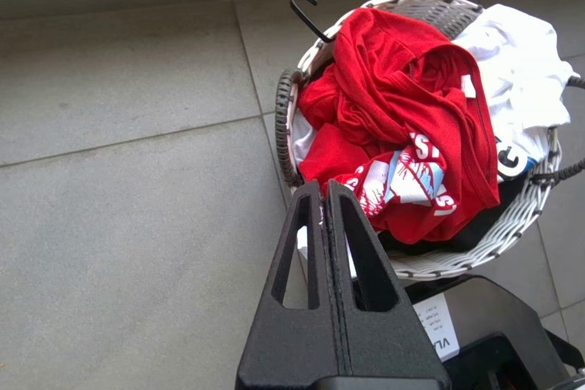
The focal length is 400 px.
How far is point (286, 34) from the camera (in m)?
0.81
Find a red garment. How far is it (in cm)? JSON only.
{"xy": [384, 106], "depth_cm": 42.1}
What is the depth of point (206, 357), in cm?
73.0
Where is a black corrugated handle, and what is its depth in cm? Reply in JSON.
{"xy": [553, 178], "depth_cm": 52.3}
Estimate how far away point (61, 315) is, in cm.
66.3
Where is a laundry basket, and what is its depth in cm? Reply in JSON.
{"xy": [446, 11], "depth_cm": 51.5}
